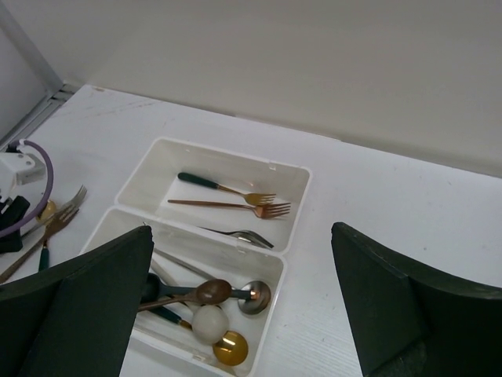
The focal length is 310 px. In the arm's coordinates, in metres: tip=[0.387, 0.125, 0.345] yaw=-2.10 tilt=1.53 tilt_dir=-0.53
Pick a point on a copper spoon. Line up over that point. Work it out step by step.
Copper spoon: at (215, 290)
Going straight down, the gripper lands at: (273, 354)
Offset right in the image ≈ -0.072 m
Offset up in the image ≈ 0.069 m
Image right, in the arm's axes = (cos(yaw), sin(yaw)) = (cos(-2.10), sin(-2.10)) = (-0.505, -0.863)
Image up, in the arm's axes = (-sin(yaw), cos(yaw)) = (0.863, -0.505)
Move = offset right × image right + offset up × image up = -0.072 × (-0.505, -0.863) + 0.069 × (0.863, -0.505) = (0.096, 0.027) m
Target = tip + move = (0.387, 0.125) + (0.096, 0.027) = (0.483, 0.152) m
Length of the move = √(0.096² + 0.027²) = 0.100 m
Lined up before moving (within 0.02 m)? 0.100 ≥ 0.02, so no
